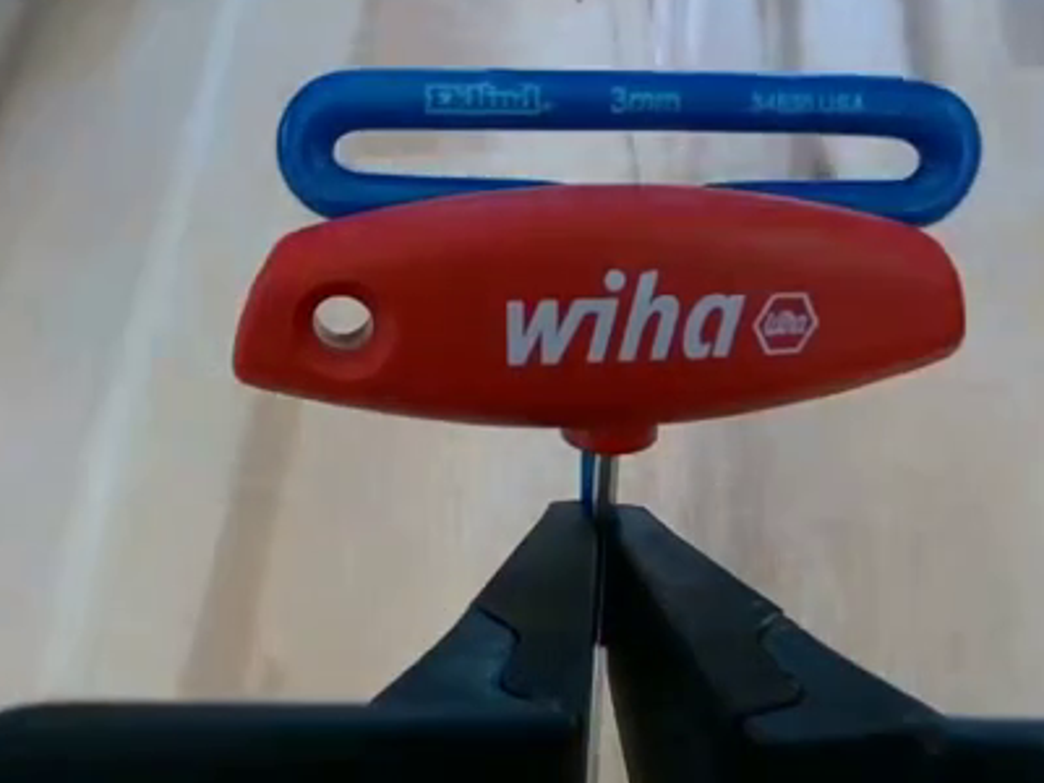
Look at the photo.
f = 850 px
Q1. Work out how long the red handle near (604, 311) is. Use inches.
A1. 2.9 in

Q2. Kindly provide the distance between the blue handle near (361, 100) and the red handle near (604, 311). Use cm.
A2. 4.0 cm

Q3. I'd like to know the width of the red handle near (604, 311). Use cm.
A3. 2.7 cm

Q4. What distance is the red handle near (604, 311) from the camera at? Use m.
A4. 0.082 m

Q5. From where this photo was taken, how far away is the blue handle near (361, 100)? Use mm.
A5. 98 mm

